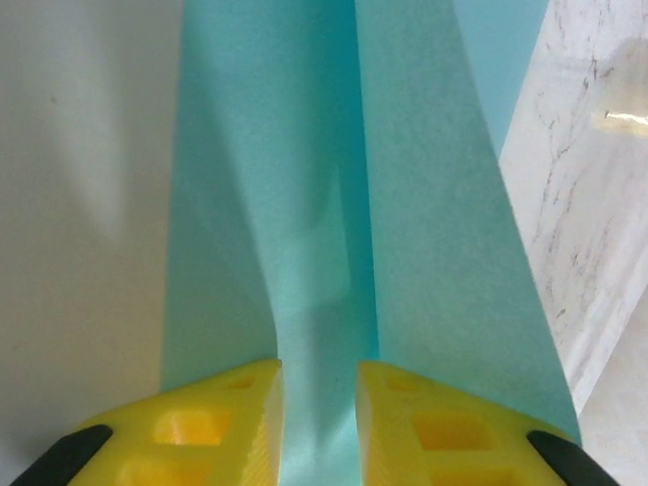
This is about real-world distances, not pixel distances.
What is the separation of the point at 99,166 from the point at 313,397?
7.2 cm

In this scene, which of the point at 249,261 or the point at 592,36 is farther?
the point at 592,36

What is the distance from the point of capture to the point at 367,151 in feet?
0.264

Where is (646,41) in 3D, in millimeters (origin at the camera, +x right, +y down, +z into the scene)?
(134, -84, 188)

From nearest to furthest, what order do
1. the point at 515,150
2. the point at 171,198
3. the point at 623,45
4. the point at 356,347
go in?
the point at 171,198 → the point at 356,347 → the point at 515,150 → the point at 623,45

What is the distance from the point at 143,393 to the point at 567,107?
155mm

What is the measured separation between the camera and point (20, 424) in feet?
0.186

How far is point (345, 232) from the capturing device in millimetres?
89

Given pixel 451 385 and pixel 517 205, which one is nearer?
pixel 451 385

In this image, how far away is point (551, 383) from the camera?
0.067m

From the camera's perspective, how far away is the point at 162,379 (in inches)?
2.79

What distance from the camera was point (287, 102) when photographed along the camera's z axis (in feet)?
0.221

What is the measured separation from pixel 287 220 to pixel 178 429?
1.49 inches

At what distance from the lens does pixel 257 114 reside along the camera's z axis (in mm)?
65

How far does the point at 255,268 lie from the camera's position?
0.248 ft

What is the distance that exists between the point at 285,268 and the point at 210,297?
15mm

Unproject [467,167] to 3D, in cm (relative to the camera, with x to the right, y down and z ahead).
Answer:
(2.2, -1.2, 7.0)

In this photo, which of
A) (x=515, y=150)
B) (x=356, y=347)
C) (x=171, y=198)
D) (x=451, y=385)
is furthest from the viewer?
(x=515, y=150)

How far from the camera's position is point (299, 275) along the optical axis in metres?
0.084

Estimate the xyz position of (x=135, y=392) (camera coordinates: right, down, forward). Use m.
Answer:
(-0.029, 0.023, 0.068)

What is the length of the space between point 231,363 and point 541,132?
12.1 cm

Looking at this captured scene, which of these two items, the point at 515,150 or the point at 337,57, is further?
the point at 515,150
